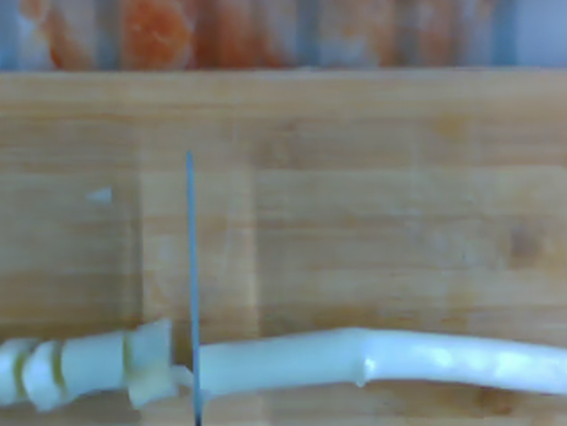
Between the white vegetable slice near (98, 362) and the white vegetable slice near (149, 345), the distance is two centimetres.
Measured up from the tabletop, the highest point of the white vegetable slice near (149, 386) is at three centimetres.
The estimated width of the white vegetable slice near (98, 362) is two centimetres.
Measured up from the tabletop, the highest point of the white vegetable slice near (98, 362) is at four centimetres.
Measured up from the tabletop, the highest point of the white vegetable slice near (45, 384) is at four centimetres.
